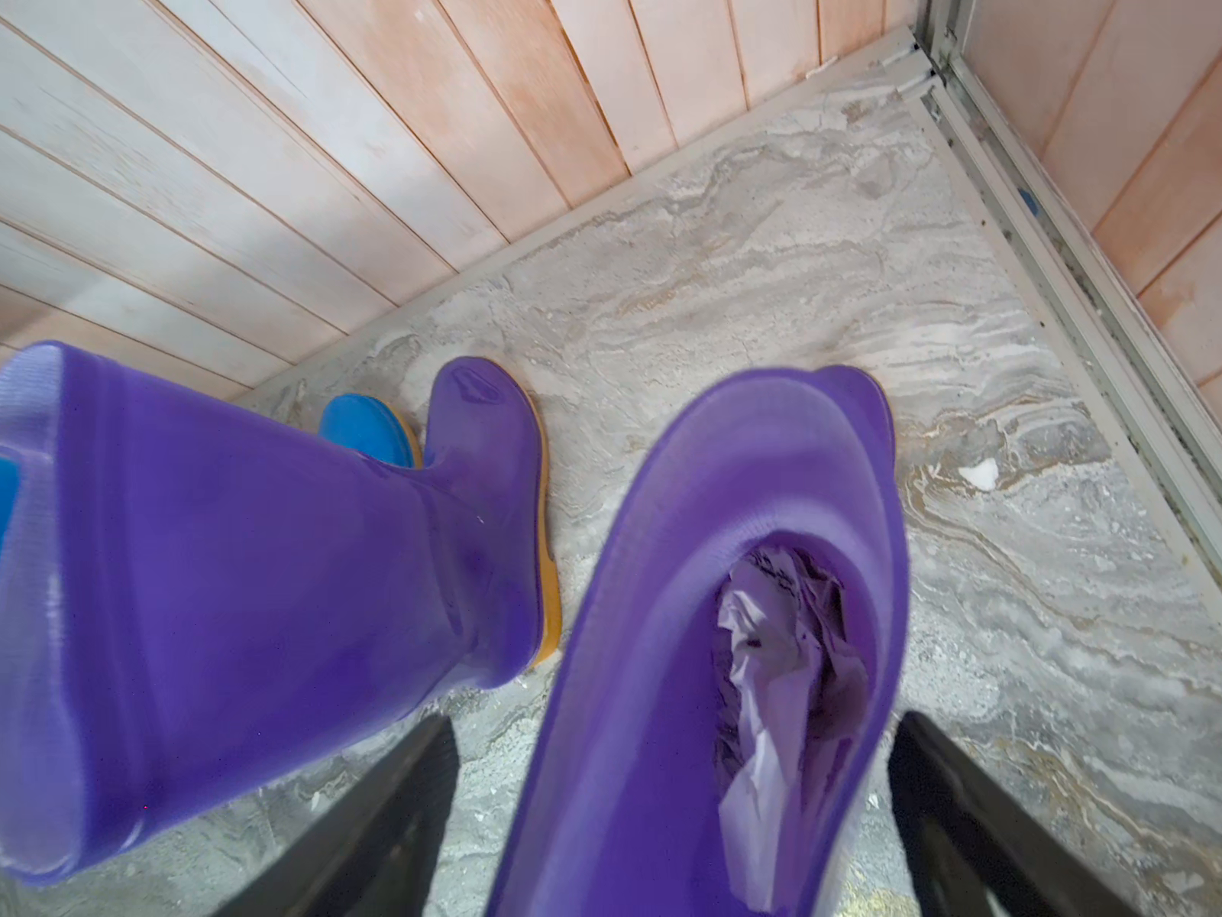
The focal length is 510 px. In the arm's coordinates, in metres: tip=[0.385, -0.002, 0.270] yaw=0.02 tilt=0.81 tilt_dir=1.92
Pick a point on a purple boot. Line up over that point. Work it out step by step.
Purple boot: at (250, 587)
Where the gripper would land: (808, 656)
Error right in the image ≈ -0.175 m
Error up in the image ≈ 0.029 m
Image right, in the arm's axes = (cos(yaw), sin(yaw)) = (cos(0.02), sin(0.02)) = (1.000, 0.020)
Image up, in the arm's axes = (-sin(yaw), cos(yaw)) = (-0.020, 1.000)
Move = error right × image right + error up × image up = -0.175 × (1.000, 0.020) + 0.029 × (-0.020, 1.000) = (-0.176, 0.026) m
Goal = tip + move = (0.385, -0.002) + (-0.176, 0.026) = (0.209, 0.024) m
Length of the move = √((-0.176)² + 0.026²) = 0.178 m
Lined up already (within 0.02 m)? 0.178 ≥ 0.02, so no
